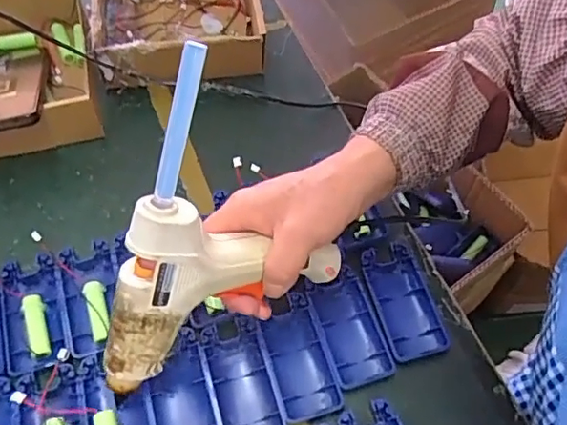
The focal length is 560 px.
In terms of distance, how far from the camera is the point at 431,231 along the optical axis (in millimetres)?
763

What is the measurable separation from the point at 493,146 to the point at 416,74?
3.16 inches

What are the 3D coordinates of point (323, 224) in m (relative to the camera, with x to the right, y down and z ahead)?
(0.025, 0.007, 0.347)

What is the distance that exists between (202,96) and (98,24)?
0.12 meters

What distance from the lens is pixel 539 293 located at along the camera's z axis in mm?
1027

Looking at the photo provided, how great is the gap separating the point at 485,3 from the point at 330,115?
1.572ft

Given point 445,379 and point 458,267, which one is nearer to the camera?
point 445,379

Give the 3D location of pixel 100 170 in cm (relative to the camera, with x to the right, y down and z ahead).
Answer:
(-16.9, -3.9, 51.9)

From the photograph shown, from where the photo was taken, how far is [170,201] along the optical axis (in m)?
0.33

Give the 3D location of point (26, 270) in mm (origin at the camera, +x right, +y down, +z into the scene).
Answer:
(-211, 47, 460)

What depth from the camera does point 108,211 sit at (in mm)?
493

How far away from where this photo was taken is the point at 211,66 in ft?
1.84

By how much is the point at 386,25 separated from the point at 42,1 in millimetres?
849

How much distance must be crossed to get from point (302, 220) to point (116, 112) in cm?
28.8

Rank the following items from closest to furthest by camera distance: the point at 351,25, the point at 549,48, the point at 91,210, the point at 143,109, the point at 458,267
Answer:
the point at 549,48 < the point at 91,210 < the point at 143,109 < the point at 458,267 < the point at 351,25

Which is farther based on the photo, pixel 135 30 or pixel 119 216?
pixel 135 30

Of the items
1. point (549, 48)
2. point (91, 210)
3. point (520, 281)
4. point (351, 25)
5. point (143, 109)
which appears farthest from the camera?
point (351, 25)

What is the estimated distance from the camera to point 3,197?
19.85 inches

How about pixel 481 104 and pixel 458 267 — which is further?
pixel 458 267

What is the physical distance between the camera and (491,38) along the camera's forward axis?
0.41 m

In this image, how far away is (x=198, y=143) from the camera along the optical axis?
23.30 inches

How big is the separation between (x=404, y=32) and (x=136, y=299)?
68.9 cm

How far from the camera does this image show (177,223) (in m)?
0.32
